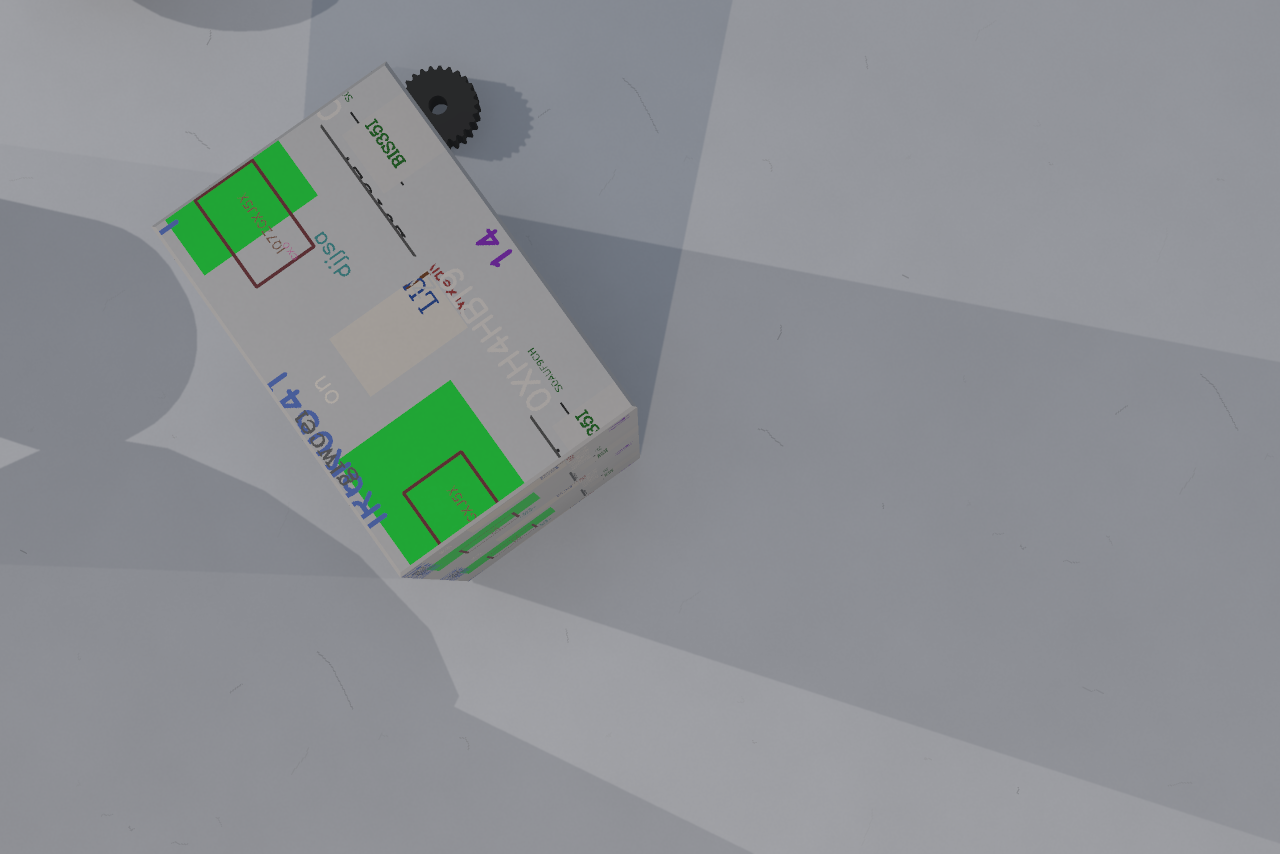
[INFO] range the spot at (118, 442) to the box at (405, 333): 19.0 cm.
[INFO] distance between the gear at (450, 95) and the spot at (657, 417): 11.1 cm.
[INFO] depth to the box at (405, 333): 41.1 cm.
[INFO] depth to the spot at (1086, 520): 56.6 cm.
